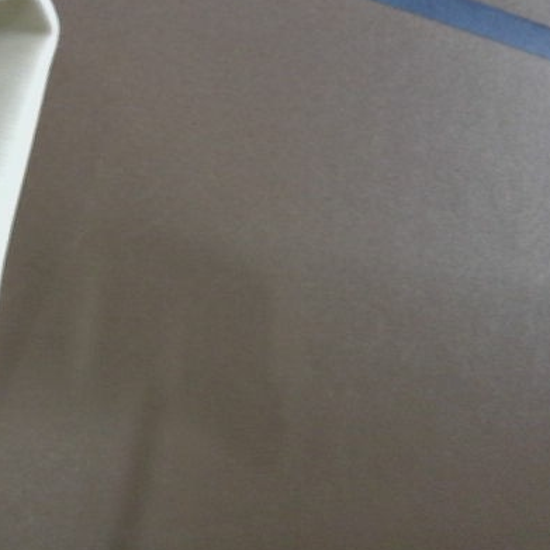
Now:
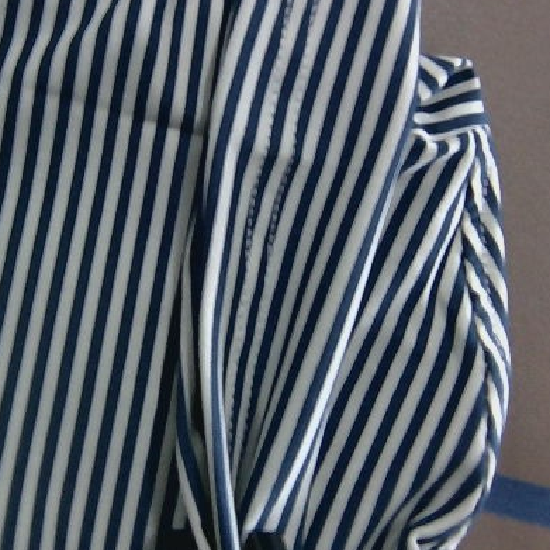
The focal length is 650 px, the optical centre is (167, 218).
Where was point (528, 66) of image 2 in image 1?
out of view
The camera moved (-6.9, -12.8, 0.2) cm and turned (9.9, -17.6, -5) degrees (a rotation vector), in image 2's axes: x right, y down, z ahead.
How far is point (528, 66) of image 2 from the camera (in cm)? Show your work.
Match in image 1: out of view, so can't triangulate
Depth by eye ≈ 18.0 cm
